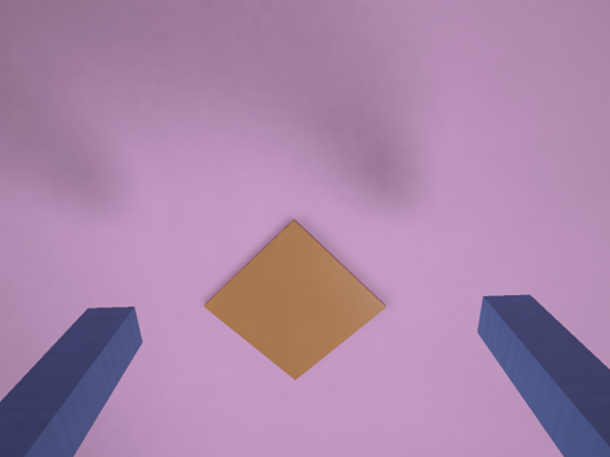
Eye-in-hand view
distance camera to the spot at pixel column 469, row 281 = 172 mm
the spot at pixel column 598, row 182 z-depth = 156 mm
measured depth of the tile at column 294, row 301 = 174 mm
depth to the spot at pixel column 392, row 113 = 148 mm
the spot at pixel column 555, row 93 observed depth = 145 mm
